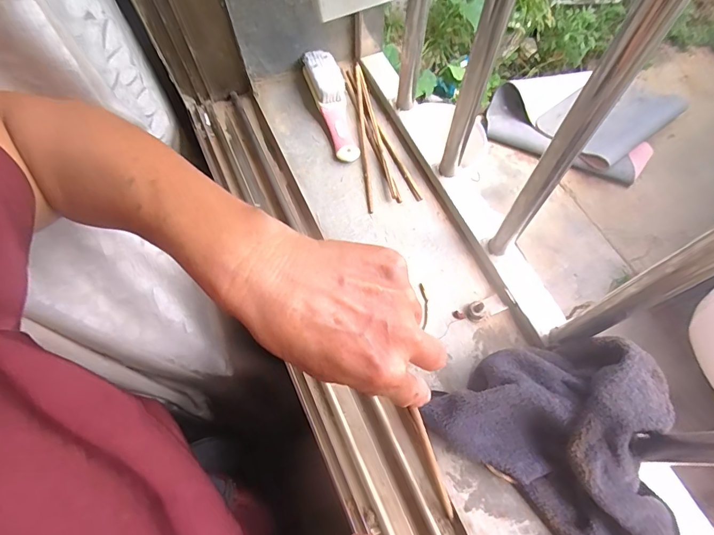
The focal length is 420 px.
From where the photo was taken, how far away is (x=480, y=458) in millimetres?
346

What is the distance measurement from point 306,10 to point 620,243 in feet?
4.63

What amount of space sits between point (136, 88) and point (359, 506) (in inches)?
17.39

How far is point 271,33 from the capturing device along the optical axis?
19.62 inches

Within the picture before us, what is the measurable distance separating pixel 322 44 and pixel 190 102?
180 millimetres

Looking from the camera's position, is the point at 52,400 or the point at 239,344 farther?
the point at 239,344

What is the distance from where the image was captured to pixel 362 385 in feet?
0.70

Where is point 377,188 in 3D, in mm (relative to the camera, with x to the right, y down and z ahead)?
(23, -90, 481)

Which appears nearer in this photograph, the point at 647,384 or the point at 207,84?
the point at 647,384

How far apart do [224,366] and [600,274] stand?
1.37m

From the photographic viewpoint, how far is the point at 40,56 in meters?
0.28

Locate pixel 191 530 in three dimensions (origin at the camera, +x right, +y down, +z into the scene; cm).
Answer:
(-11.8, 18.8, 29.9)

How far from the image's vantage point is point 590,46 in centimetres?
160.7

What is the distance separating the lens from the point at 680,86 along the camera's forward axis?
1724 millimetres

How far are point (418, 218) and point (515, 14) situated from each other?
55.32 inches

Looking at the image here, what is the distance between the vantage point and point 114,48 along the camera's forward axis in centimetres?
37.6

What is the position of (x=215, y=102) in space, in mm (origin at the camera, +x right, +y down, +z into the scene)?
(-174, -204, 516)

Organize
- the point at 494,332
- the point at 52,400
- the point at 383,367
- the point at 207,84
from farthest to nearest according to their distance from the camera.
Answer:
the point at 207,84 > the point at 494,332 > the point at 52,400 > the point at 383,367

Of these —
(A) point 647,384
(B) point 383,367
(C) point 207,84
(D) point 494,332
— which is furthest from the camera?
(C) point 207,84

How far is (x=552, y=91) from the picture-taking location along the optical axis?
171.1 cm

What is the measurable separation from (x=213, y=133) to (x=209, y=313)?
0.21 meters

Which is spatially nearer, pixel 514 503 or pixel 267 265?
pixel 267 265

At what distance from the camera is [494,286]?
435mm
